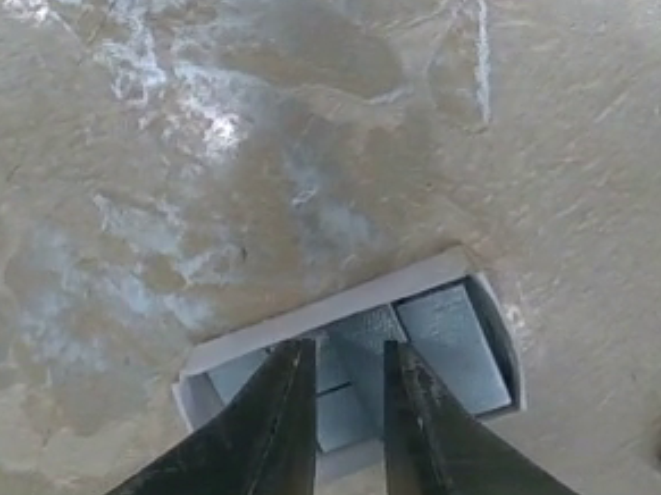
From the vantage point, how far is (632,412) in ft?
0.567

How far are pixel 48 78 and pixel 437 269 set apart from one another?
74 millimetres

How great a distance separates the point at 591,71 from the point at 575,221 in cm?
2.7

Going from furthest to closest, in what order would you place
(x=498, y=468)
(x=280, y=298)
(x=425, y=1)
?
1. (x=280, y=298)
2. (x=425, y=1)
3. (x=498, y=468)

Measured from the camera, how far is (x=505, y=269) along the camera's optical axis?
162 mm

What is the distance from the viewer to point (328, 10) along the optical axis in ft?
0.479

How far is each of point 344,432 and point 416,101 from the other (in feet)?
0.204

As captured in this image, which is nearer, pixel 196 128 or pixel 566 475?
pixel 196 128

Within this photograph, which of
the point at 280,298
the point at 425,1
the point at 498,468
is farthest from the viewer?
the point at 280,298

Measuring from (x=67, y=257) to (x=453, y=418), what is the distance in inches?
3.46

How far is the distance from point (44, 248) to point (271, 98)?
50 millimetres

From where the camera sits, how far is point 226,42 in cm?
14.8

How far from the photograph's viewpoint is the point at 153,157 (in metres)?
0.156

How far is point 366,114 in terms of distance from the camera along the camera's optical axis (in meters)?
0.152

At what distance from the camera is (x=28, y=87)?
0.500 ft

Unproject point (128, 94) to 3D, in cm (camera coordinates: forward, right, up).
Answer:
(15.2, -3.4, 2.6)

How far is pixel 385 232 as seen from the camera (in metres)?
0.160

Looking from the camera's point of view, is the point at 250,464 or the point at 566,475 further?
the point at 566,475

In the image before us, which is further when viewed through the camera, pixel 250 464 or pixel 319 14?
pixel 319 14

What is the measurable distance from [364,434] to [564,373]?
40 millimetres

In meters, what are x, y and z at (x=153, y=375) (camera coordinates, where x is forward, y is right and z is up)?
(0.173, -0.034, -0.025)

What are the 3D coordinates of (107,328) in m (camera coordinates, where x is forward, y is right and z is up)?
(0.169, -0.042, -0.015)

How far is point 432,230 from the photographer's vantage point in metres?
0.160
